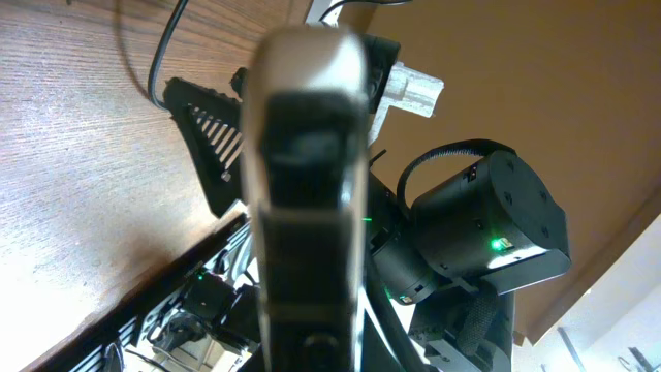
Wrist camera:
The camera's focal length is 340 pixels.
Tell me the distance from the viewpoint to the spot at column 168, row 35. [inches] 9.6
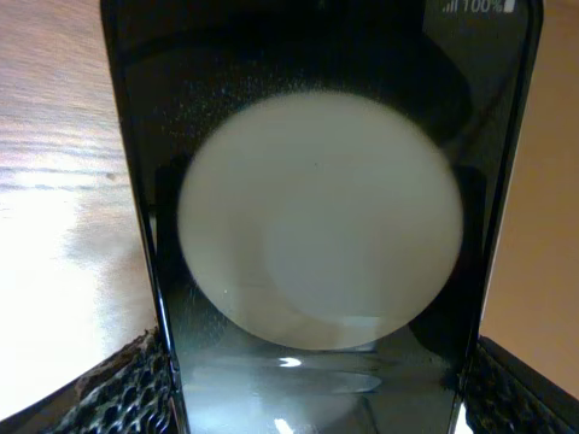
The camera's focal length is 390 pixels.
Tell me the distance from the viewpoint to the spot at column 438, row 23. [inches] 2.5
